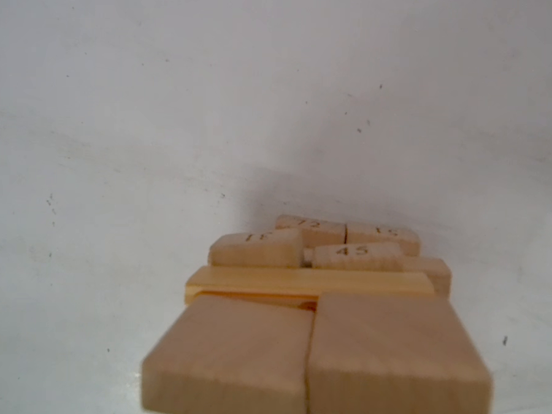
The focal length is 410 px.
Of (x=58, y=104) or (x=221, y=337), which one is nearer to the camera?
(x=221, y=337)

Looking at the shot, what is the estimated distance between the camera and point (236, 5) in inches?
5.67

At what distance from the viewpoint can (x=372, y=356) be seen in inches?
2.80

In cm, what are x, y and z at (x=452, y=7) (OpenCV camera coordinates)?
(5.8, -6.1, 13.3)

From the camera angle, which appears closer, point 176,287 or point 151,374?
point 151,374

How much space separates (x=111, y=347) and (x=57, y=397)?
36mm

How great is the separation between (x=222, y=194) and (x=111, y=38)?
0.212 ft

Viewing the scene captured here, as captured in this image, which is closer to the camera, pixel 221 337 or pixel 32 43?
pixel 221 337

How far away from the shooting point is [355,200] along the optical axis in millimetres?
148

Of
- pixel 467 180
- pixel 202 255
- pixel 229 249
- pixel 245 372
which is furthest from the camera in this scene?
pixel 202 255

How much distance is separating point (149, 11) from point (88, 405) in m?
0.154

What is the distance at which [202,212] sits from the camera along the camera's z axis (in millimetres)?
158

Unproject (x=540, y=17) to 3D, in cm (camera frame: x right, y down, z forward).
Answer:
(8.5, -5.7, 13.0)

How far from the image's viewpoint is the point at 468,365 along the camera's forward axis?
0.222ft

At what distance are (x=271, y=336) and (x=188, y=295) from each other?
1.10 inches

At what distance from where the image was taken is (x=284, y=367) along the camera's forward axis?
0.238ft

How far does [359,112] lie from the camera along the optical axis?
5.63 inches

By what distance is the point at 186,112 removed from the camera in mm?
153

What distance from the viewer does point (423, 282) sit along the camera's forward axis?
0.097 metres

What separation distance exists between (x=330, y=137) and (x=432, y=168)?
0.122 ft

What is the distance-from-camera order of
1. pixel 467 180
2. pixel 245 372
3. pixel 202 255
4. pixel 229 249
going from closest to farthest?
pixel 245 372
pixel 229 249
pixel 467 180
pixel 202 255

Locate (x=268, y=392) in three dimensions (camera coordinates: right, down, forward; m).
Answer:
(-0.001, 0.029, 0.069)

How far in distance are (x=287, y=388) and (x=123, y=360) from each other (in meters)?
0.130
